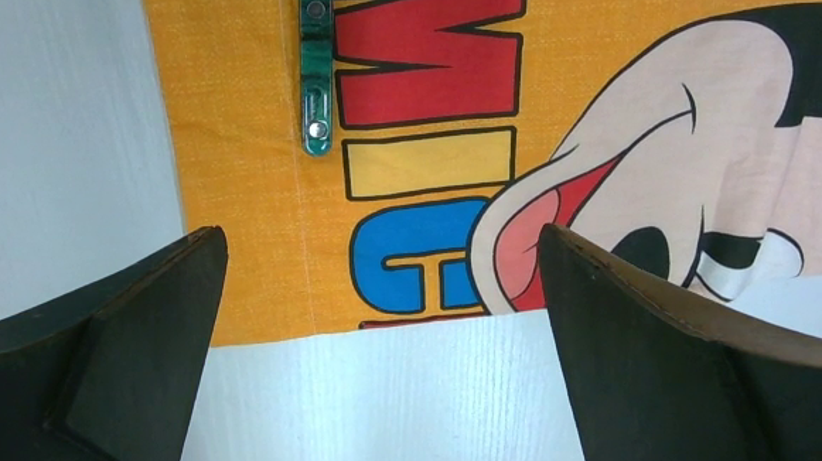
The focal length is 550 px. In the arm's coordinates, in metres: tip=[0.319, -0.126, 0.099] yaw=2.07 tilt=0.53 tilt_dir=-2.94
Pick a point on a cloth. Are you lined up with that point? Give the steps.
Cloth: at (546, 65)
Going straight down, the gripper lands at: (349, 145)
Offset right in the picture ≈ 0.081 m
Offset up in the picture ≈ 0.030 m
Picture right, in the arm's axes = (cos(yaw), sin(yaw)) = (cos(2.07), sin(2.07)) = (-0.479, 0.878)
Picture up, in the arm's axes = (-sin(yaw), cos(yaw)) = (-0.878, -0.479)
Move = offset right × picture right + offset up × picture up = 0.081 × (-0.479, 0.878) + 0.030 × (-0.878, -0.479) = (-0.065, 0.057) m
Target = tip + move = (0.319, -0.126) + (-0.065, 0.057) = (0.254, -0.069) m
Distance to move = √((-0.065)² + 0.057²) = 0.086 m
Lined up (within 0.02 m)? 0.086 ≥ 0.02, so no
